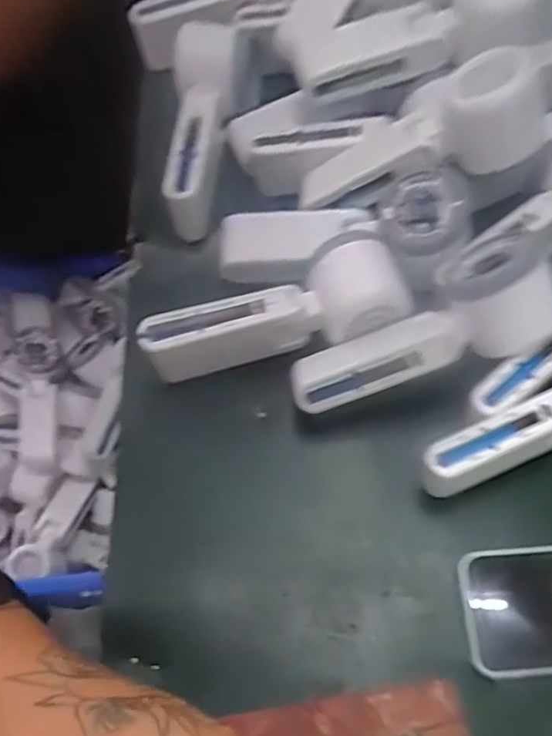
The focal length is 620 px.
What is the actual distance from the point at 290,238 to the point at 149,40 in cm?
21.6

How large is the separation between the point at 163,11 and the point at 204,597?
1.435 ft

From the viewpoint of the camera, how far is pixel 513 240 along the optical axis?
0.389 metres

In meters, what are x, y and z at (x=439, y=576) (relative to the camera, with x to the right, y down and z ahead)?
(0.097, 0.124, 0.339)

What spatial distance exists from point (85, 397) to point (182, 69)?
38.6 centimetres

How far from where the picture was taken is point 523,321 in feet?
1.266

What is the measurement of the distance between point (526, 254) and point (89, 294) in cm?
62.0

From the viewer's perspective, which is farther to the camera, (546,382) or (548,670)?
(546,382)

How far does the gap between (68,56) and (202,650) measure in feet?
1.676

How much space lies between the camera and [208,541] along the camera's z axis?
371mm

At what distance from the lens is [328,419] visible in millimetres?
416

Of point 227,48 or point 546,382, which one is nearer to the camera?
point 546,382

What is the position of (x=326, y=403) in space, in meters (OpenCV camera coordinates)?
(0.033, 0.027, 0.390)

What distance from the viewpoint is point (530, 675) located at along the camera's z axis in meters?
0.299

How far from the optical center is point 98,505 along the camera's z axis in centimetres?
81.1

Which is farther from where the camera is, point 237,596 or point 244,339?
point 244,339

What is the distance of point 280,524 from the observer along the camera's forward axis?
0.375 metres

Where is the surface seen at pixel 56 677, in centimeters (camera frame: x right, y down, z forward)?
(-8.3, 11.9, 22.2)

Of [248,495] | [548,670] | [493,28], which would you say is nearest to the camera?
[548,670]

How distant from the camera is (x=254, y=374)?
43.5cm

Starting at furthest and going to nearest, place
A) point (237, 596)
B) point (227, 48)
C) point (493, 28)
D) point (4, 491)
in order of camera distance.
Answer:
1. point (4, 491)
2. point (227, 48)
3. point (493, 28)
4. point (237, 596)

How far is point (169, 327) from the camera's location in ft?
1.360

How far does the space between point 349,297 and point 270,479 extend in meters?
0.124
